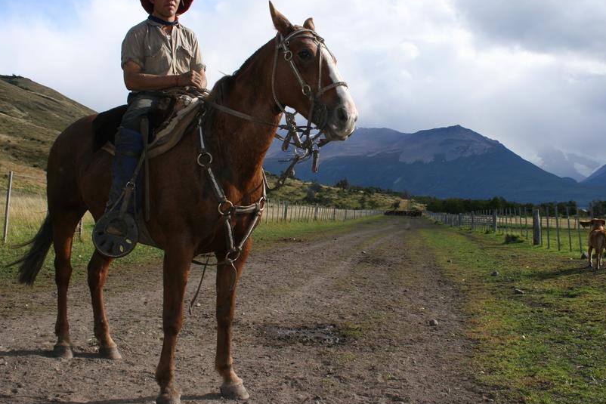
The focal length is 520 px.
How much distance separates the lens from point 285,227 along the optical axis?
36.7 m

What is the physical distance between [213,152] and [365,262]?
12.5m

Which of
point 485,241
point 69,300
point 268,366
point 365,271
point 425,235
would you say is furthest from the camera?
point 425,235

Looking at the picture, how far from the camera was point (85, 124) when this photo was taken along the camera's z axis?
5.79 metres

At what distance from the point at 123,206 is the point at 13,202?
20.2m

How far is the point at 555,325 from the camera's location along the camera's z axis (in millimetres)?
7436

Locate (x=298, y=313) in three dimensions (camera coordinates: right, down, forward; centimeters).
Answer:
(-6, 166, 775)

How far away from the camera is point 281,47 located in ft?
13.2

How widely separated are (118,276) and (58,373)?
6.25 meters

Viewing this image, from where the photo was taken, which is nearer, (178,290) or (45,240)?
(178,290)

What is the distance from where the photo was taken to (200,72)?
4.91 metres

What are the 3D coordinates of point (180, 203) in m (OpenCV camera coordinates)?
(-0.96, 0.01, 4.05)

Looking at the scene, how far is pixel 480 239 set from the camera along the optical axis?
32329 millimetres

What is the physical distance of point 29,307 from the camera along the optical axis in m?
7.21

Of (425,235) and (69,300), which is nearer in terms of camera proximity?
(69,300)

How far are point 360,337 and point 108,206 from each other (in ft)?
11.7

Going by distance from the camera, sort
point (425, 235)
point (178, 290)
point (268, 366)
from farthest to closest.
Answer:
1. point (425, 235)
2. point (268, 366)
3. point (178, 290)

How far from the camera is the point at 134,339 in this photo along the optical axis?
5.84 meters

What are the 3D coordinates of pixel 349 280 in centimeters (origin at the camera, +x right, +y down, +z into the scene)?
(106, 178, 1185)

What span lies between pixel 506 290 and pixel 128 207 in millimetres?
8964

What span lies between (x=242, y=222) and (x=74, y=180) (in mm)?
2495

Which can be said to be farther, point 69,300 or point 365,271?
point 365,271

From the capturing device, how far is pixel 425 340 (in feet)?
21.4
